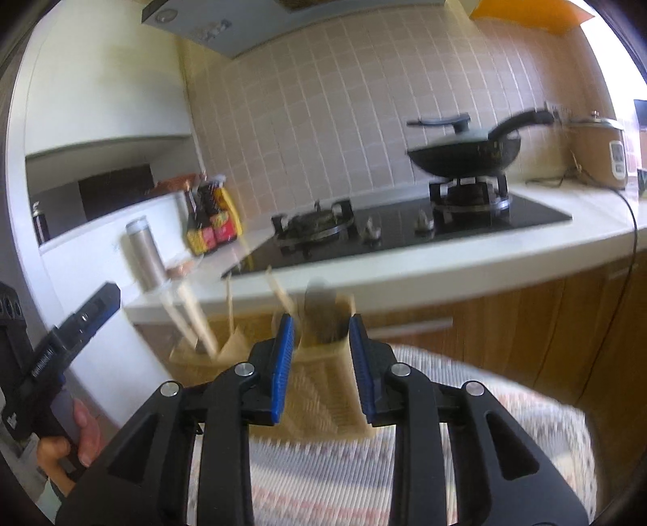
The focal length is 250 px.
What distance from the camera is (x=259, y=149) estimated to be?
2.864 feet

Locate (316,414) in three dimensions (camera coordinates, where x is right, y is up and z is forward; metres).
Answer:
(-0.005, -0.140, 0.201)

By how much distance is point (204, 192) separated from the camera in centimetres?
82.3

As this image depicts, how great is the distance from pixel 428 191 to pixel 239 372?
84.2 cm

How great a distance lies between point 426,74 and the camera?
62.5 centimetres

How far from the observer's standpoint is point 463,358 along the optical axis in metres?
0.355

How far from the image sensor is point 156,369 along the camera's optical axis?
583mm

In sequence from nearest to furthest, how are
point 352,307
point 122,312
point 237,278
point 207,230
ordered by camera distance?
point 352,307 → point 237,278 → point 122,312 → point 207,230

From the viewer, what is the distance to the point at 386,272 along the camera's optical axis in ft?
1.071

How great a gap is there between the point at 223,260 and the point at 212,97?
73.6 cm

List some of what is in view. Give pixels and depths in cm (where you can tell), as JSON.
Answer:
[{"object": "striped woven mat", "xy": [549, 431]}, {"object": "spoon", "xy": [324, 312], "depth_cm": 21.4}]

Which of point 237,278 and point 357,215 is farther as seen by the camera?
point 357,215

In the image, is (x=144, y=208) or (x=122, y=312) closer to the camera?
(x=122, y=312)

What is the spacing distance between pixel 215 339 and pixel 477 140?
541mm

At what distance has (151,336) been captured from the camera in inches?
21.57

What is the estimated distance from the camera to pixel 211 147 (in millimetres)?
903

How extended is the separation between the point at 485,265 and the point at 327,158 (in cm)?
70.5

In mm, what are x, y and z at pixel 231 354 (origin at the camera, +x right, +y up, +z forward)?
(-93, -94, 233)
